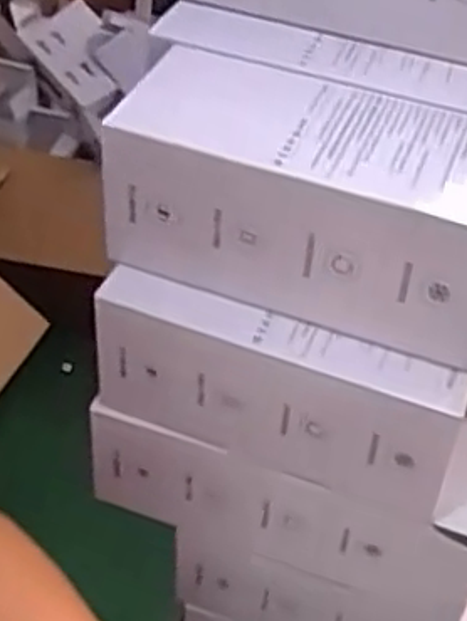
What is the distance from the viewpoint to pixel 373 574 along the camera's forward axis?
18.63 inches

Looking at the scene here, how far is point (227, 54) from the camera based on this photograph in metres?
0.434

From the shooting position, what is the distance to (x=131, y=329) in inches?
16.84

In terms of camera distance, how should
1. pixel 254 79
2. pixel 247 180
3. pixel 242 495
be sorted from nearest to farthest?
pixel 247 180, pixel 254 79, pixel 242 495

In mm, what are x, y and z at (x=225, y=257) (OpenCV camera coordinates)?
(-3, -22, 411)

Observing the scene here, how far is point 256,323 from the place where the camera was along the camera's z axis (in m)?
0.419

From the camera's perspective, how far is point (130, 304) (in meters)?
0.423

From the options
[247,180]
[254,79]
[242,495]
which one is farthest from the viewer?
[242,495]

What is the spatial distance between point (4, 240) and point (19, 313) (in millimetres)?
168

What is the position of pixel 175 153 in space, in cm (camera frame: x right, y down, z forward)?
(-2.2, -6.1, 38.8)

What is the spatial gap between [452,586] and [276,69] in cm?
24.8

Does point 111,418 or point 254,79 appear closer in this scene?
point 254,79

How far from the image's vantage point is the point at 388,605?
483 millimetres

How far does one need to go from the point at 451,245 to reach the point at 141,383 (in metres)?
0.158

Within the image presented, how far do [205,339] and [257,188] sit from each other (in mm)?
69

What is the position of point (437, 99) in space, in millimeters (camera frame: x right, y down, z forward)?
(87, -90, 416)

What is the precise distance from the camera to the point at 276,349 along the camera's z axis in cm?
40.4

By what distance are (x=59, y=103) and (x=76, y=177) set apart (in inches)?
4.86

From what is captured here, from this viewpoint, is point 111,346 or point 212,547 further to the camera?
point 212,547

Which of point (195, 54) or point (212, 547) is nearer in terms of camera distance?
point (195, 54)

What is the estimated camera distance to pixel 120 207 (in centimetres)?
41.6

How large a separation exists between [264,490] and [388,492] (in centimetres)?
6.3

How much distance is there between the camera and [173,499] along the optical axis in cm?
49.6
